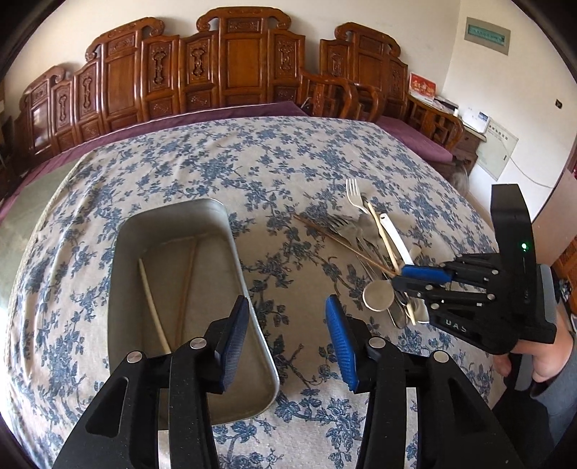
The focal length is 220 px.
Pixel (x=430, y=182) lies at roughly 0.433 meters from the camera.
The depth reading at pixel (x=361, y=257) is 0.263 meters.
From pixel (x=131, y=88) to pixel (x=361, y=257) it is 1.376 meters.
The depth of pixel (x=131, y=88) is 0.748 meters.
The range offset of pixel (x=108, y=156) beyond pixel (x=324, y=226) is 0.094 meters.
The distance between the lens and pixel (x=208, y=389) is 0.062 meters.
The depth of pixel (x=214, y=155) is 0.396 meters.
